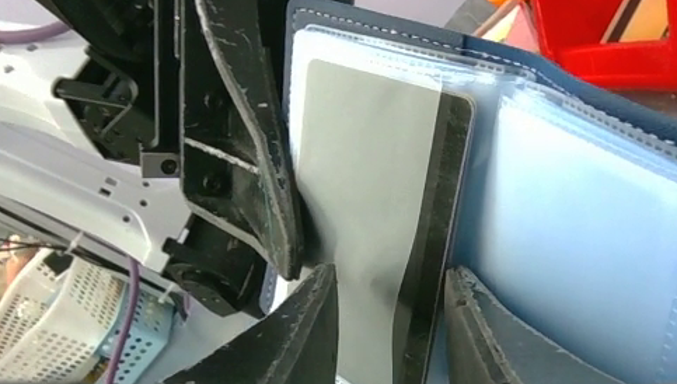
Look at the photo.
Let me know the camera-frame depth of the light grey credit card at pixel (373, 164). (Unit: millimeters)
Around 145 millimeters.

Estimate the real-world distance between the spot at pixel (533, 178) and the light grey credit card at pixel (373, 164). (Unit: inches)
Roughly 1.7 inches in a straight line.

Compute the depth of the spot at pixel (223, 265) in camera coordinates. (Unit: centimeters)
Maybe 51.3 centimeters.

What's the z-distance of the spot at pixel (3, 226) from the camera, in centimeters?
The spot at pixel (3, 226) sits about 82.2 centimeters away.

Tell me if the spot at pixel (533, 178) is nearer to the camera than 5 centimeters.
no

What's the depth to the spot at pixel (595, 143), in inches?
It's about 4.1 inches away.

